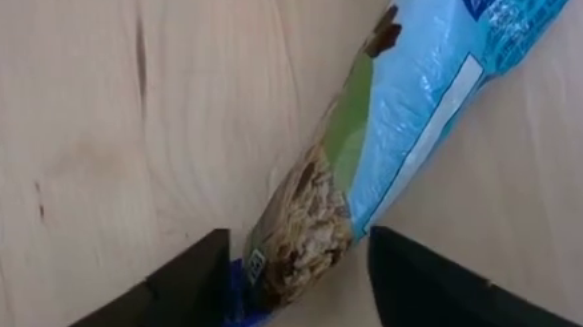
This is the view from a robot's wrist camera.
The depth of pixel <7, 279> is 11.9 centimeters.
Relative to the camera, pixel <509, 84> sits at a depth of 12.7 centimeters.
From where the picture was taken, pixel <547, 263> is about 12.0 centimeters away.
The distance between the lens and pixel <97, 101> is 12.6 centimeters.
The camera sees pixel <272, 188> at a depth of 12.3 centimeters.
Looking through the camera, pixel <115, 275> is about 11.9 centimeters away.
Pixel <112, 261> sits 12.0 centimeters from the camera.
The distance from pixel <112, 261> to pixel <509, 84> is 12.3 centimeters.
